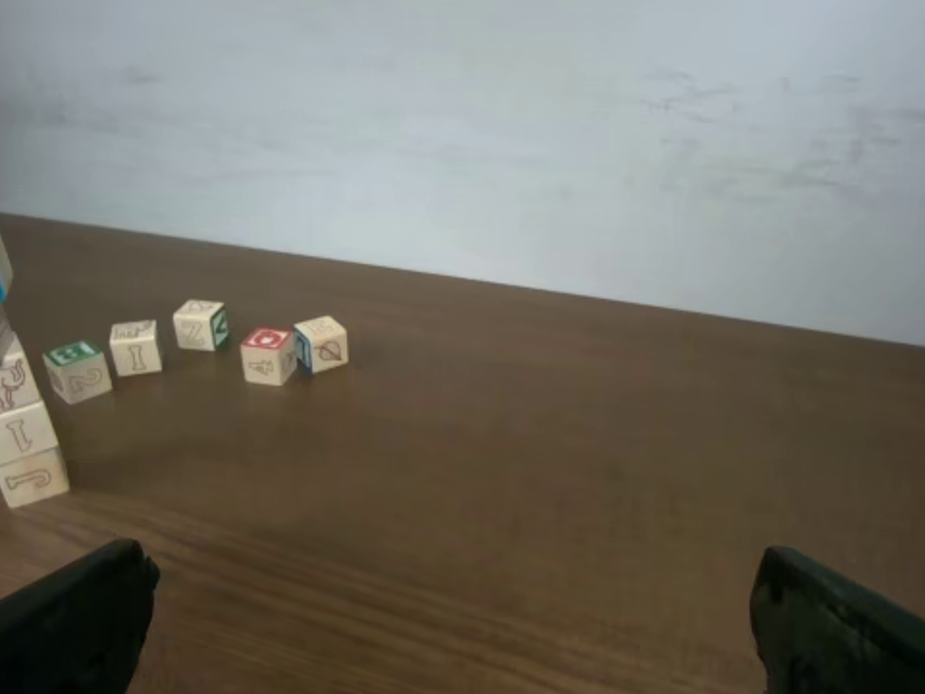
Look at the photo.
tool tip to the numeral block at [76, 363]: 16.4 inches
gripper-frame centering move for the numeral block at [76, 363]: 10.1 inches left; 4.6 inches down
